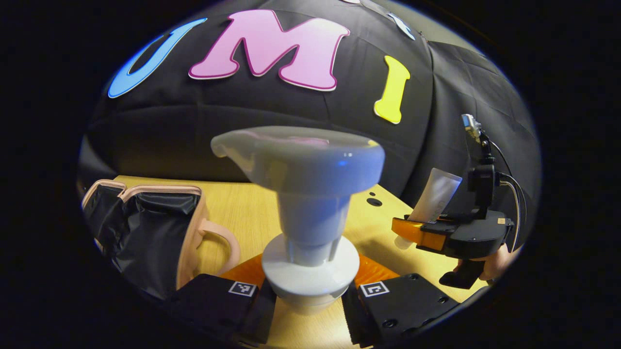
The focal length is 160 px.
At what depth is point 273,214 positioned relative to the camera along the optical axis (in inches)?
13.40

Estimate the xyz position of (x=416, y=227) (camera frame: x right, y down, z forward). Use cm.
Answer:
(13.9, 7.5, 16.9)

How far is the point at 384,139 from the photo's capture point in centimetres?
50.8

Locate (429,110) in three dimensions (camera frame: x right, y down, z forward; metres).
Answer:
(0.569, -0.377, 0.540)

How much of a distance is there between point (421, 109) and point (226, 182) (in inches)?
32.73

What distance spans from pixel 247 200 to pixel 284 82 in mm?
333

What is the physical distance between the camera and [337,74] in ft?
1.048

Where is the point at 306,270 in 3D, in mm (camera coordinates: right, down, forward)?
(-4, 55, 69)

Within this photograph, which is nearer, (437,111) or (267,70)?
(267,70)

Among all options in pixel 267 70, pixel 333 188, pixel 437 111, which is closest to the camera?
pixel 333 188

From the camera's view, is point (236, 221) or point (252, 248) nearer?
point (252, 248)

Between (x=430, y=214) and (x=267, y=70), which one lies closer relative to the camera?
(x=430, y=214)

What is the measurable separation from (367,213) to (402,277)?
1.230 ft

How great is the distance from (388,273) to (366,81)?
1.621 feet

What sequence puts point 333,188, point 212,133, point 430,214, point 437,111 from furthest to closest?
point 437,111 > point 212,133 > point 430,214 > point 333,188

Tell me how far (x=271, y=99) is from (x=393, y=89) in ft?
1.328

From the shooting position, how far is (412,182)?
0.739m

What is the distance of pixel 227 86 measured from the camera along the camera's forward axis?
0.801 feet

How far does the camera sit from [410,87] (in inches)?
16.79

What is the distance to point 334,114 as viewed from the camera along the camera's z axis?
38.6 cm

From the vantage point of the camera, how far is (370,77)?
35.4 cm

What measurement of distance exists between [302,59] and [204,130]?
295 mm

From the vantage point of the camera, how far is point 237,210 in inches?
12.50
